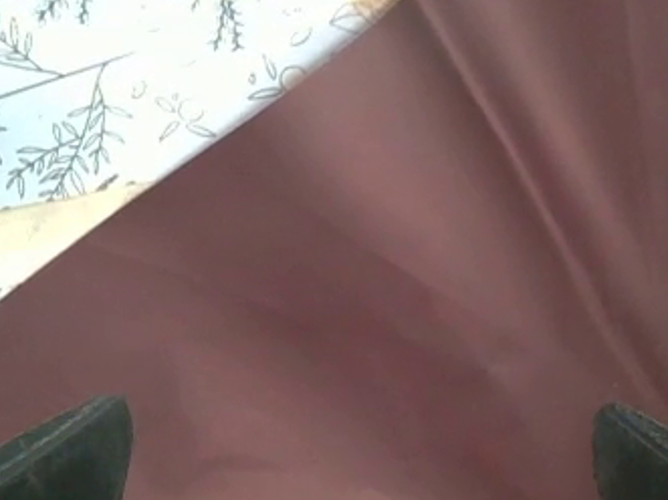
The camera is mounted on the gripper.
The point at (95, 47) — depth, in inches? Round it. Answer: approximately 10 inches
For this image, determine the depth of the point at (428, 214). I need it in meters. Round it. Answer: approximately 0.30 meters
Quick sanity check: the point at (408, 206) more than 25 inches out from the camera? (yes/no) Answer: no
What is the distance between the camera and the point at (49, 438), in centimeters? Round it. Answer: approximately 12 centimeters
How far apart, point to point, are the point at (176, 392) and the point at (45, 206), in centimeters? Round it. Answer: approximately 8 centimeters
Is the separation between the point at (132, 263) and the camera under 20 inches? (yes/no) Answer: yes
